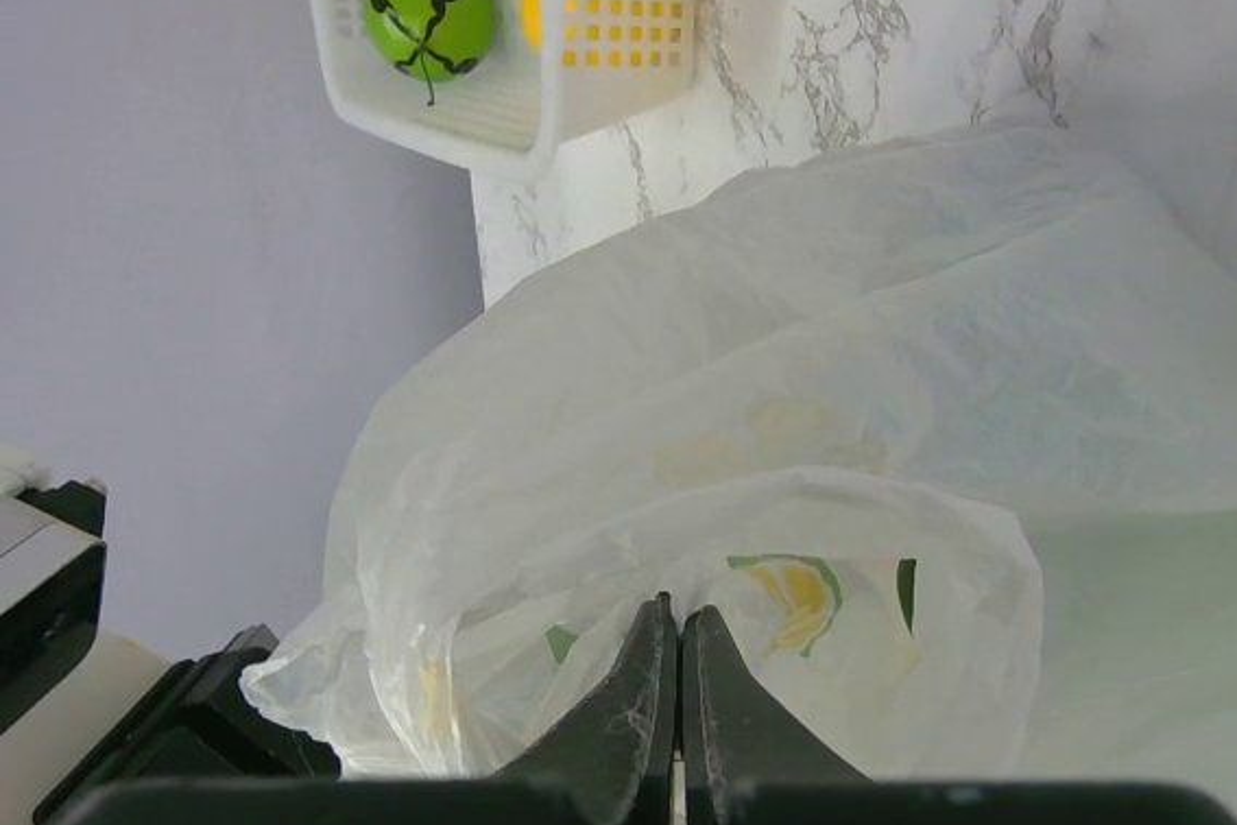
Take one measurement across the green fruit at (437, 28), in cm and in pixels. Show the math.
Real span ≈ 8.1 cm
Edges: (367, 28), (496, 28)
Span in pixels = 496 - 367 = 129 px
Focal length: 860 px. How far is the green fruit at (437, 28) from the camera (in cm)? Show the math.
Depth = focal length · real span / span in pixels = 860 · 8.1 / 129 = 54.0 cm
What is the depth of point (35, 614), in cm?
16.7
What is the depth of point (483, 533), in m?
0.16
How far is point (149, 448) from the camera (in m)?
0.68
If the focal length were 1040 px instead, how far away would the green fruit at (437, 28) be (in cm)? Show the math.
Depth = focal length · real span / span in pixels = 1040 · 8.1 / 129 = 65.3 cm
